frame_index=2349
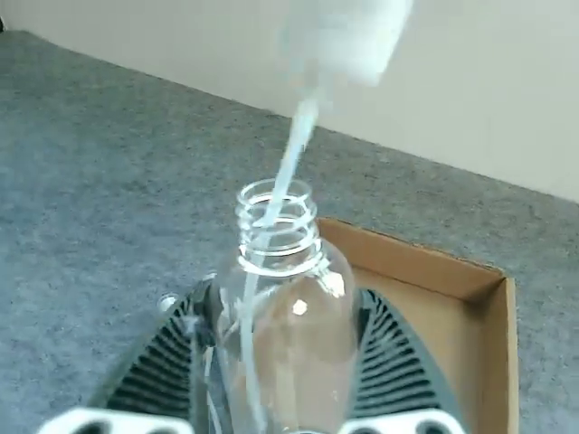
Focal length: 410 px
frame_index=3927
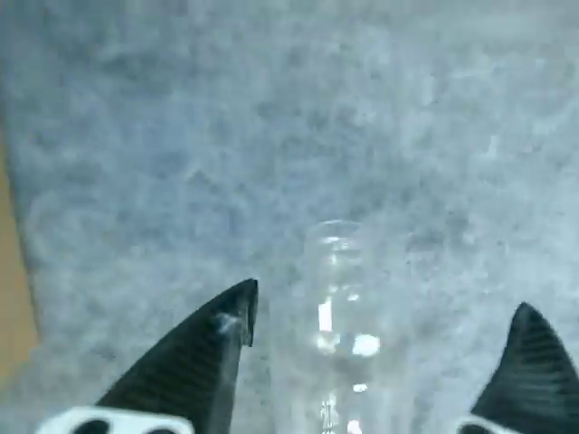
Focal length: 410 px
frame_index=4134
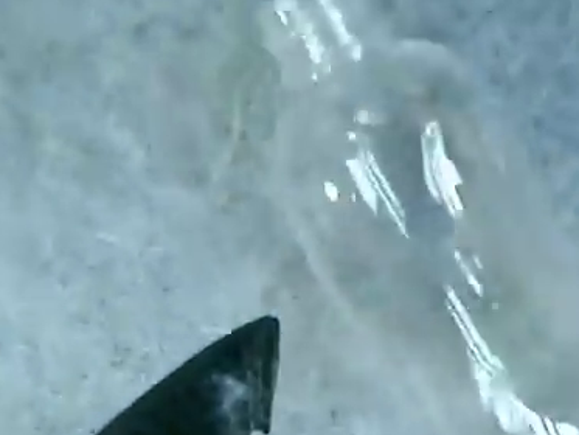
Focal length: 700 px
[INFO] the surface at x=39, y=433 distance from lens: 182 mm
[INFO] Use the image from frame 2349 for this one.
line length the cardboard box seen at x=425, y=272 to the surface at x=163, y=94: 403 mm
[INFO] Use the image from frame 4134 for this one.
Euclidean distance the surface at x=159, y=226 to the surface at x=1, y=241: 36 mm
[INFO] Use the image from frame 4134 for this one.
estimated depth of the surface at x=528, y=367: 154 mm
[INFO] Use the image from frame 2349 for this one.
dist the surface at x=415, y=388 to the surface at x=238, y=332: 47 mm
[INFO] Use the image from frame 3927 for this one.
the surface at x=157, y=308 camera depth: 136 mm
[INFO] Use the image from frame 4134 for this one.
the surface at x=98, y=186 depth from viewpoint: 154 mm
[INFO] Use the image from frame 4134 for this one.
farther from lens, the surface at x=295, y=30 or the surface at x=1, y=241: The surface at x=1, y=241
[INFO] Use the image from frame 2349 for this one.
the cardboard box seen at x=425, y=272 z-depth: 321 mm
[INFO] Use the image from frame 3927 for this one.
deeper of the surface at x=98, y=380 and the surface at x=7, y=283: The surface at x=98, y=380
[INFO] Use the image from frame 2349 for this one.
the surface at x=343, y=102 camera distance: 480 mm
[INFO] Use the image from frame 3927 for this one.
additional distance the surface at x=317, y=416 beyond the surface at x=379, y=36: 44 mm
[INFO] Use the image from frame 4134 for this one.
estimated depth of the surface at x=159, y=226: 155 mm
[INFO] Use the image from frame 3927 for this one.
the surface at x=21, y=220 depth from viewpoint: 124 mm
